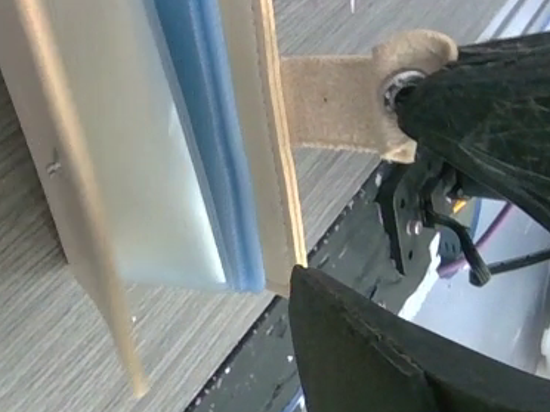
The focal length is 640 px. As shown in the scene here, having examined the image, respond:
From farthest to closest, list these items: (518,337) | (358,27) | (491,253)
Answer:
(518,337)
(491,253)
(358,27)

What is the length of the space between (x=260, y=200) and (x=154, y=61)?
0.133 ft

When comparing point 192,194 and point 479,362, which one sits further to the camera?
point 192,194

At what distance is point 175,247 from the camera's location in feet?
0.547

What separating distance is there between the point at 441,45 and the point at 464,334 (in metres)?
0.477

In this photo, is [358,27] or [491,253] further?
[491,253]

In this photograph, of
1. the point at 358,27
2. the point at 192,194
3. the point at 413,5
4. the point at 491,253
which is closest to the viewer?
the point at 192,194

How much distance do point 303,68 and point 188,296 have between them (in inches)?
5.64

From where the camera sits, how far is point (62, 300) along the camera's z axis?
0.201 m

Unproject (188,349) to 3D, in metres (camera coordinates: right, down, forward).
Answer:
(-0.036, 0.059, 0.262)

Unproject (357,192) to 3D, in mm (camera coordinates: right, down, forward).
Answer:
(43, -8, 369)

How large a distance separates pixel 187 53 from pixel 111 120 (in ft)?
0.091

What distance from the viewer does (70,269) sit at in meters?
0.200

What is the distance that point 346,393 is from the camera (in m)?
0.113

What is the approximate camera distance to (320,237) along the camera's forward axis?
34.0cm

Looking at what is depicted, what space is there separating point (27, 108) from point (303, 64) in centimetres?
8.1

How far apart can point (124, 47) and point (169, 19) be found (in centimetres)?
1.3

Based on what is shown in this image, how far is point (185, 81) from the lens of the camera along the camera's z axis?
0.141 m

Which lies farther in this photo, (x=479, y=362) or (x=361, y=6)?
(x=361, y=6)

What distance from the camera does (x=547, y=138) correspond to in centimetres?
12.2

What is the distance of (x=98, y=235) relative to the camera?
0.168m

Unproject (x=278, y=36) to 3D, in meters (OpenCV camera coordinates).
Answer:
(0.000, -0.074, 0.281)

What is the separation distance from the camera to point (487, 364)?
0.095 m
